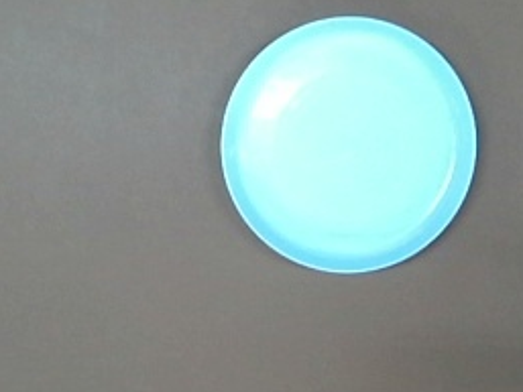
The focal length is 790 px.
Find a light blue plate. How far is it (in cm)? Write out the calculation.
Position in the image: (351, 116)
Edge pixels: (349, 17), (349, 273)
Span in pixels = 273 - 17 = 256 px
Actual span ≈ 18.7 cm
Distance from the camera = focal length · actual span / span in pixels = 790 · 18.7 / 256 = 57.7 cm
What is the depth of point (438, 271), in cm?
59.9
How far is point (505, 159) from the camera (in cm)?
58.3
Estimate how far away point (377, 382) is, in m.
0.615
